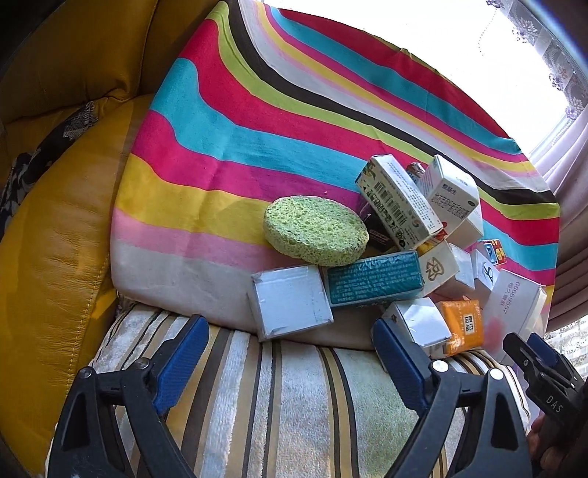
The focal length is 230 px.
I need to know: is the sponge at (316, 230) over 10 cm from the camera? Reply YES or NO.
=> YES
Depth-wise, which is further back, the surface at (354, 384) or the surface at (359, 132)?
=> the surface at (359, 132)
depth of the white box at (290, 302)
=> approximately 13.4 cm
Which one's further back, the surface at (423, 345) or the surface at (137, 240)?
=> the surface at (137, 240)
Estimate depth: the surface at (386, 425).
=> approximately 9.4 cm
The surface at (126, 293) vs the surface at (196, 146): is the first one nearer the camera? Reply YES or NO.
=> YES
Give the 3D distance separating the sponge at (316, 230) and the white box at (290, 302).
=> approximately 5.2 cm
